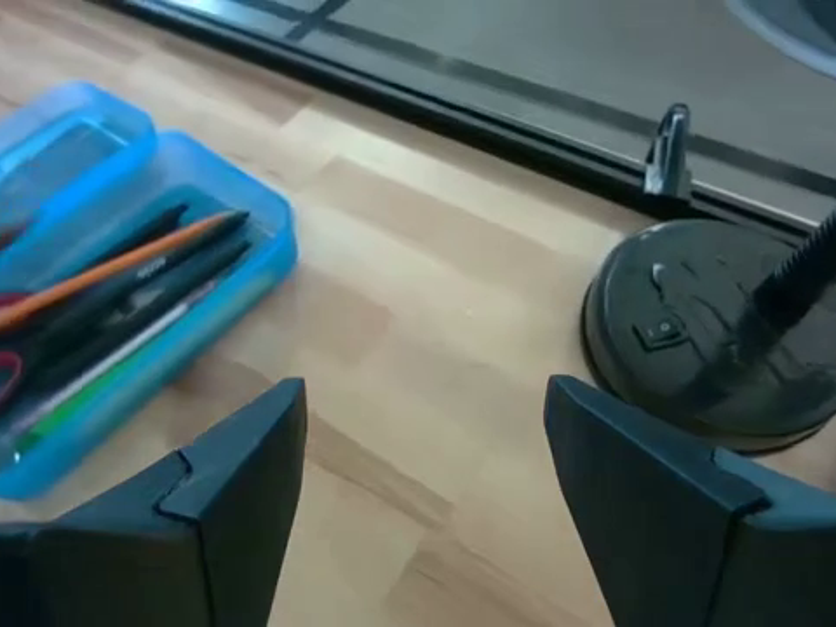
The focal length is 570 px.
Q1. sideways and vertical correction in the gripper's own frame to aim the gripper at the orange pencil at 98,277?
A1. 18.0 cm left, 4.3 cm down

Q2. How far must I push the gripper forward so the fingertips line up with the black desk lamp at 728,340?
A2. 15.2 cm

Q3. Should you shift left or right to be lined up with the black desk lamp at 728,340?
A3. right

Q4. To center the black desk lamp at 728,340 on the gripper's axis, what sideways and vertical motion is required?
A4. 15.3 cm right, 5.2 cm down

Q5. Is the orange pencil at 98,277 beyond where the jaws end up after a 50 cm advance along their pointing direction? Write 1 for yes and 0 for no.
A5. 0

